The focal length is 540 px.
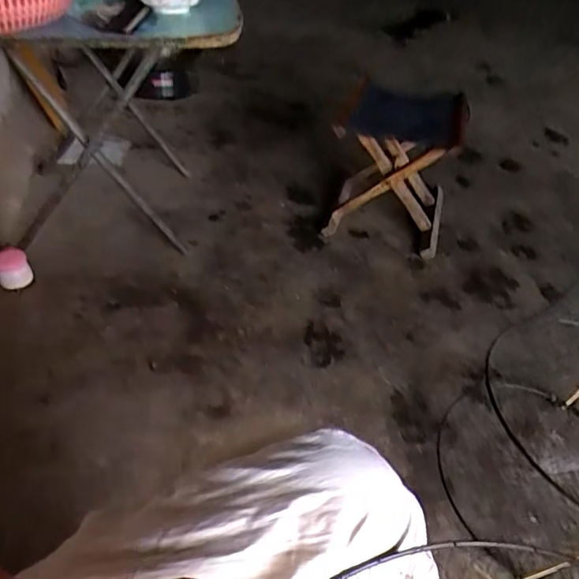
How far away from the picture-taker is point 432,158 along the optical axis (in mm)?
1167

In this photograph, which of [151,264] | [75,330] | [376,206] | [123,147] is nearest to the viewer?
[75,330]

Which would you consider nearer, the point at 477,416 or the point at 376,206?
the point at 477,416

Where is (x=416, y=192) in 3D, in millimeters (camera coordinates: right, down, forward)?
(294, -224, 1257)

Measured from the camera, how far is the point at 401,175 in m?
1.183

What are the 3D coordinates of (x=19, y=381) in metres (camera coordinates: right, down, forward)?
(-0.460, 0.156, 0.921)

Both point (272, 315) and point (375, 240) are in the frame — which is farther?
point (375, 240)

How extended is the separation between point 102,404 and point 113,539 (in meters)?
0.571

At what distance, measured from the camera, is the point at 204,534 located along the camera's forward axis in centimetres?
30.4

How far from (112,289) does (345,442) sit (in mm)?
861

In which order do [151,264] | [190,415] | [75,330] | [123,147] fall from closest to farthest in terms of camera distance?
1. [190,415]
2. [75,330]
3. [151,264]
4. [123,147]

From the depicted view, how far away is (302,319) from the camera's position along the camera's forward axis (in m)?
1.076

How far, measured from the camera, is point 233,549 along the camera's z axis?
295 mm

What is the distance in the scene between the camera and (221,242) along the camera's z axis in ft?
3.971

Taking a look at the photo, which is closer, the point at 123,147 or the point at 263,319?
the point at 263,319

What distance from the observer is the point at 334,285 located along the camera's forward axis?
3.668ft

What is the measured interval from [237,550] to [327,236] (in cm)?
100.2

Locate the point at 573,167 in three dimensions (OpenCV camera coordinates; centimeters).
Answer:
(84.7, -36.4, 161.6)

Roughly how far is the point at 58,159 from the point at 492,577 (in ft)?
4.741

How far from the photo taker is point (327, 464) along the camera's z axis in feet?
1.044

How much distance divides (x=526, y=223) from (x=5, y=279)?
1.230 metres

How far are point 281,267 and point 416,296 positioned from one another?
0.972ft

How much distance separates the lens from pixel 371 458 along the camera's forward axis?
33.6 cm
